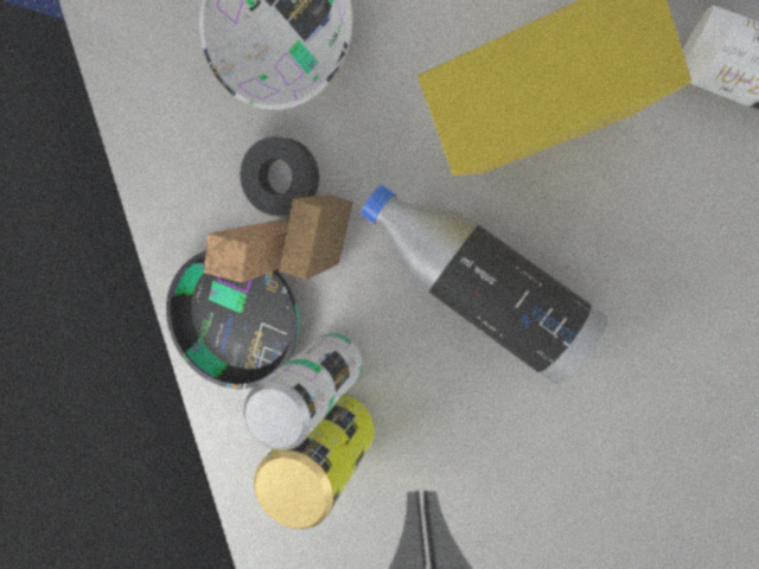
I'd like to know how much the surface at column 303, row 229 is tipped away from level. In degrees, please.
0

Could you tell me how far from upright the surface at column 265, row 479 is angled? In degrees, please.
90

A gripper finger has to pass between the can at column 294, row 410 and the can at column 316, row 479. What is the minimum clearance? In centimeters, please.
0.7

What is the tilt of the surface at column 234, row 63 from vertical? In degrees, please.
35

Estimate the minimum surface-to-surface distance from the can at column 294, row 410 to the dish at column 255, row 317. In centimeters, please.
1.0

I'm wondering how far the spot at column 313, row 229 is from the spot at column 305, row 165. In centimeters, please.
8.1

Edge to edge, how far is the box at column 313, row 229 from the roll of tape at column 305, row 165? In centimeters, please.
1.1

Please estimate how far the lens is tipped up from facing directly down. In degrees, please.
19

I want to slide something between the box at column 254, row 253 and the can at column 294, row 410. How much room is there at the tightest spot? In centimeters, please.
7.3

